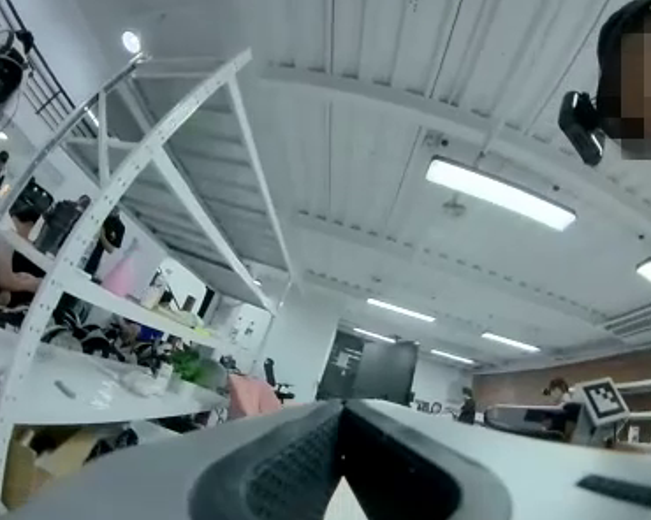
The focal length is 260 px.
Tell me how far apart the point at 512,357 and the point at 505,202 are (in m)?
4.75

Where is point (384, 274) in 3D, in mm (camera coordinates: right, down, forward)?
(936, 236, 4138)

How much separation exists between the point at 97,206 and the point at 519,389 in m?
6.57

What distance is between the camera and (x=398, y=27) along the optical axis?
1.22 metres

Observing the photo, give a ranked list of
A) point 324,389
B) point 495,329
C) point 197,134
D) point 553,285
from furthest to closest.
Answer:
point 324,389, point 495,329, point 553,285, point 197,134

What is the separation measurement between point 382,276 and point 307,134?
2.65 meters

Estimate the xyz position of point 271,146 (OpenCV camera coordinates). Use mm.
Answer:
(-528, -1110, 2476)

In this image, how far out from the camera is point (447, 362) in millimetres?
5312

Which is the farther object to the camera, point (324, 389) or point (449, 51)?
point (324, 389)

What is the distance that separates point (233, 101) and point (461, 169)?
1.37 meters

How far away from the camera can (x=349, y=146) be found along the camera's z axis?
2186 millimetres

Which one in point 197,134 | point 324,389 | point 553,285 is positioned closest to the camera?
point 197,134

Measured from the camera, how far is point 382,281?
439.0 centimetres

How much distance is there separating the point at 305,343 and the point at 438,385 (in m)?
3.06

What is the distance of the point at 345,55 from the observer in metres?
1.49

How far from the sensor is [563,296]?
9.093ft

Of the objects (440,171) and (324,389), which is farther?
(324,389)

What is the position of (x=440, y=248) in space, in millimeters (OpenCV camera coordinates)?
(1363, -143, 2978)

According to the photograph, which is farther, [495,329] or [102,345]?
[495,329]

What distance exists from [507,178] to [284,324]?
497.0 centimetres

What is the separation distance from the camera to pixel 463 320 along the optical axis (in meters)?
4.56

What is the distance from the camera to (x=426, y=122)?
1503 millimetres

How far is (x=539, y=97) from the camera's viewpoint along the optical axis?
3.962 ft
